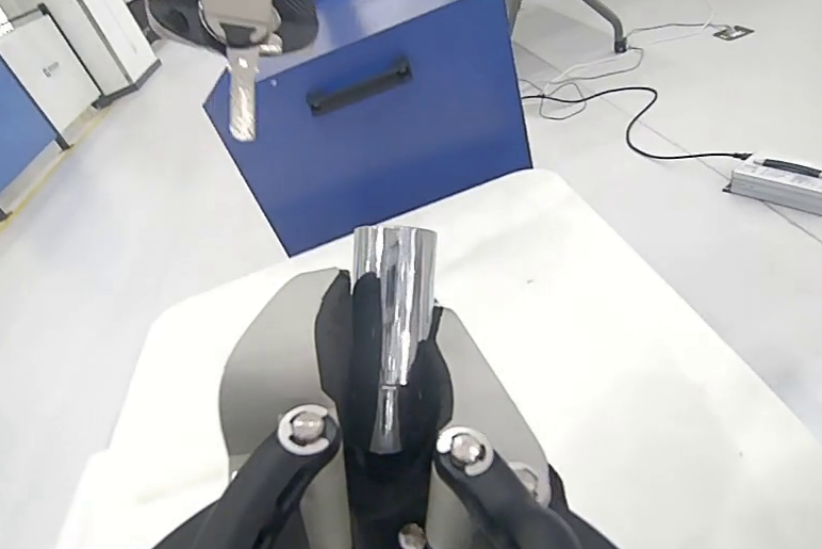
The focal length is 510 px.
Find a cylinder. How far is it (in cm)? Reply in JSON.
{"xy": [398, 255], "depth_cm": 11.4}
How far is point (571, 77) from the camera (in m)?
2.332
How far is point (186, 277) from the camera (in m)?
2.109
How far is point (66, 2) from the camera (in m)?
5.010
